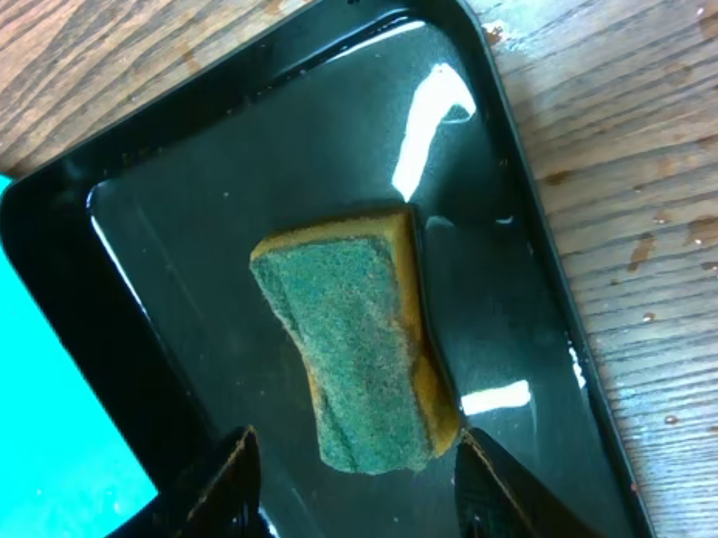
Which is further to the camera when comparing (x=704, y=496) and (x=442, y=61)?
(x=704, y=496)

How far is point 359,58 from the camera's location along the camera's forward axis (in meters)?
0.168

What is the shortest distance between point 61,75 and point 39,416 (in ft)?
0.602

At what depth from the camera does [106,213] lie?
0.219 metres

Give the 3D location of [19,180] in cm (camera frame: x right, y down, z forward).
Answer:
(-12.2, -3.2, 17.9)

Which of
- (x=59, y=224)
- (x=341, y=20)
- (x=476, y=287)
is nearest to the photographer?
(x=341, y=20)

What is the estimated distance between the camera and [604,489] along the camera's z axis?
0.204 m

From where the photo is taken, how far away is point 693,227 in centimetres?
16.2

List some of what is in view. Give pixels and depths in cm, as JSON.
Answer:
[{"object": "green-and-yellow sponge", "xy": [360, 341], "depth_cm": 17.8}]

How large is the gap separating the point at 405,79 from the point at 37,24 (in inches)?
6.02

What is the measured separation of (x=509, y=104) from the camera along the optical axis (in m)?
0.159

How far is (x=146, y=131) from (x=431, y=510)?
205mm

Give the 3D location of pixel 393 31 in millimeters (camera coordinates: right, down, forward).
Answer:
(11, -77, 163)

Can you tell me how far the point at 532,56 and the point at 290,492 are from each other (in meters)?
0.223

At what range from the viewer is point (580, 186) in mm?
167

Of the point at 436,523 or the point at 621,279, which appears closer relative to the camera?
the point at 621,279

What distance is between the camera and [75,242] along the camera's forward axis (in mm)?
215

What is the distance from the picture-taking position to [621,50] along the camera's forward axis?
5.90 inches
